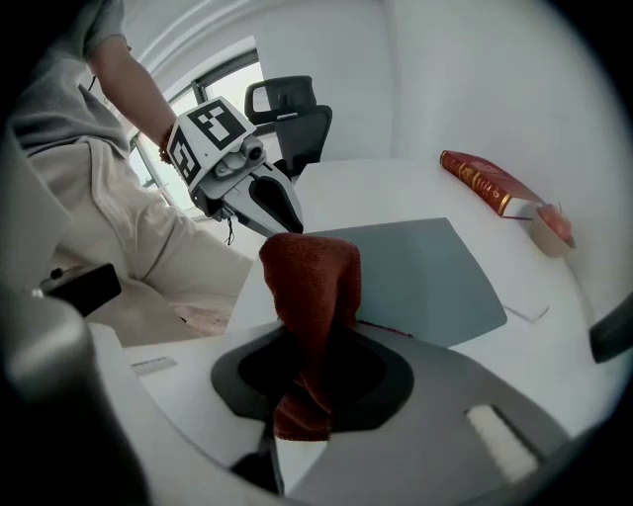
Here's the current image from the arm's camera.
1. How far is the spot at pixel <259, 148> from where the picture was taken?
5.8 inches
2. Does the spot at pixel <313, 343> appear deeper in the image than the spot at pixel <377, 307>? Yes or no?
No
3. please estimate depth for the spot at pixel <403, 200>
9.7 inches
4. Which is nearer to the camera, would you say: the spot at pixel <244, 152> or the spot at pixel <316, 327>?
The spot at pixel <316, 327>
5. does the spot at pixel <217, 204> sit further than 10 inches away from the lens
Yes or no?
No
